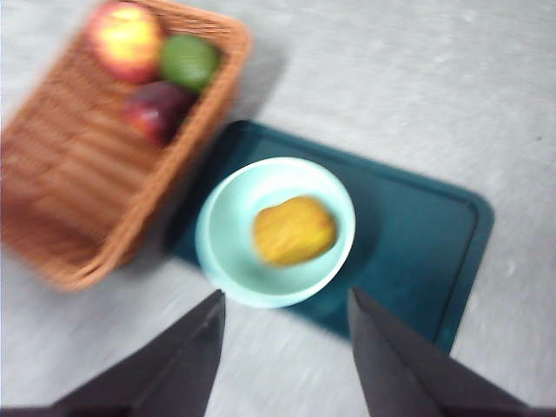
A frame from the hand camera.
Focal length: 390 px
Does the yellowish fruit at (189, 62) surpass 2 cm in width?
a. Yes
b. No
a
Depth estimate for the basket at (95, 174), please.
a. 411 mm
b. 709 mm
a
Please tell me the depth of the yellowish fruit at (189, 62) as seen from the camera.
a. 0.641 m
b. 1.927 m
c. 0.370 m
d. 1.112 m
c
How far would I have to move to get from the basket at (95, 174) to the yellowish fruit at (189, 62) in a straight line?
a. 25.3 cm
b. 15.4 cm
b
